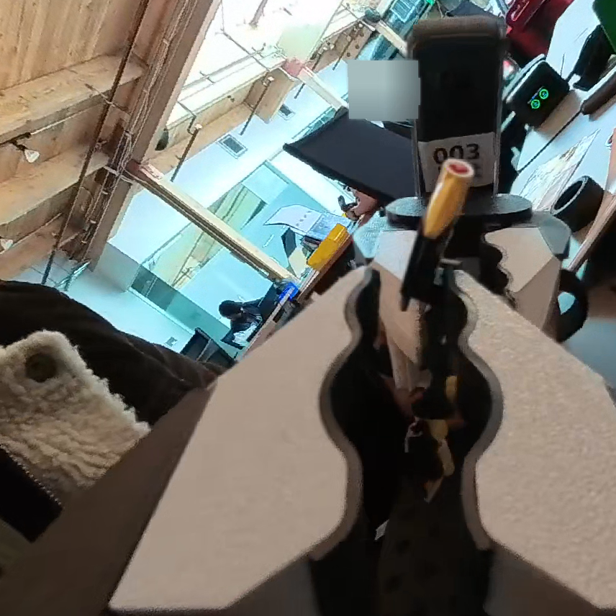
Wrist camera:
[request] How far is the loose tyre at (580,201) from where the picture was taken (centimeters)? Tell me briefly.
[reply] Estimated at 41.8 centimetres.
[request] Can you tell me which is farther away, the spot at pixel (474,391) or the spot at pixel (83,70)? Tell me briefly.
[reply] The spot at pixel (83,70) is further.
[request] How far does the spot at pixel (83,70) sit from the loose tyre at (580,201) (centimeters)? Tell me briefly.
[reply] The distance is about 579.9 centimetres.
